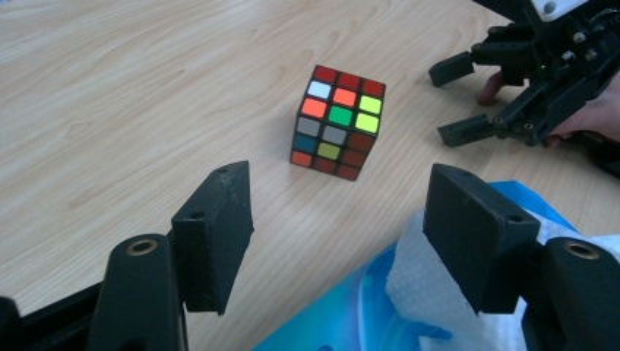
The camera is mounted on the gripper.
- Any idea how wide the cube at (341, 107) is?
- 5.4 centimetres.
- I want to know how far the cube at (341, 107) is from the camera.
- 21.9 centimetres.
- depth from camera for the white textured wipe at (423, 290)
- 12.8 centimetres.
